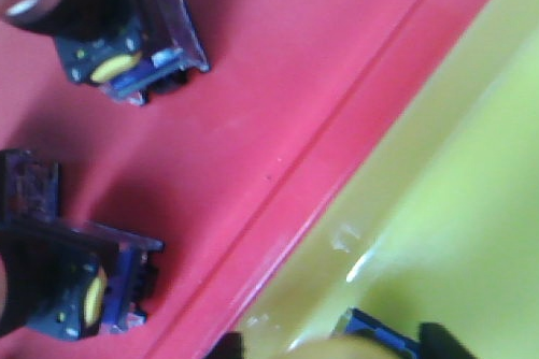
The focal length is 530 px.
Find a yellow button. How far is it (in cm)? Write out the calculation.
Location: (122, 63)
Edges: (91, 79), (139, 52)
Apparent size = √((139 − 91)² + (79 − 52)²) = 55 px
True size ≈ 1.6 cm
Distance from the camera = focal length × true size / apparent size = 530 × 1.6 / 55 = 15.4 cm
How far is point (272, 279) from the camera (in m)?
0.142
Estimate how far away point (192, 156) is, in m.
0.181
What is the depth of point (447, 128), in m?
0.161
